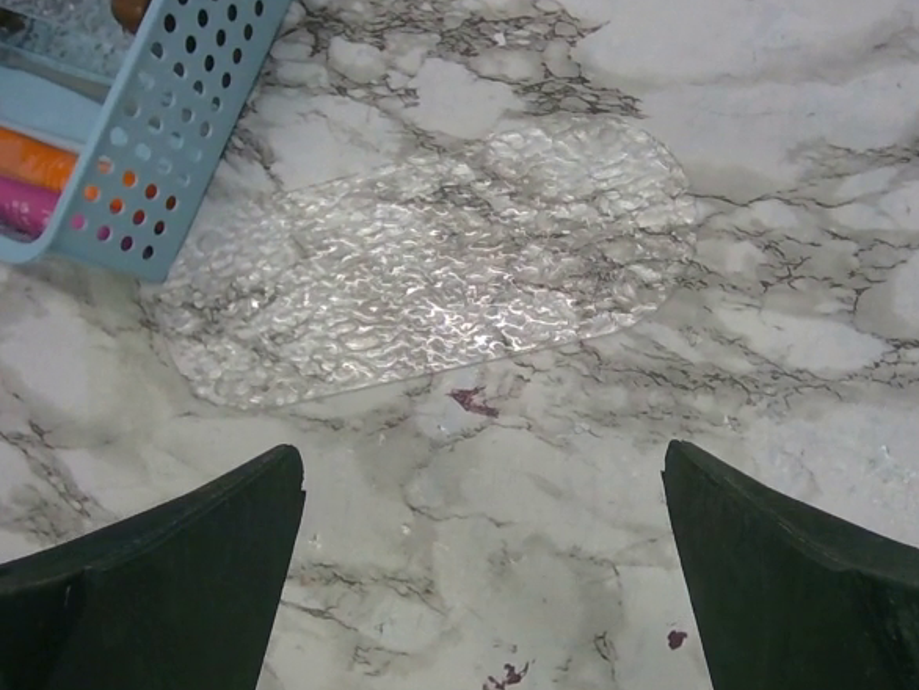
Q: remaining TCP advance to the pink toothpaste tube (inches)? No need to be exact. Format: JSON
A: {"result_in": 8}
Q: From the tips of the fingers, how far is it to the basket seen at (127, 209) (inches)? No need to be exact. Format: JSON
A: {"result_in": 10}
Q: How much left-right adjustment before the fingers are lined up with the pink toothpaste tube (inches)? No need to be exact. Format: JSON Positive means right.
A: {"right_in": -10}
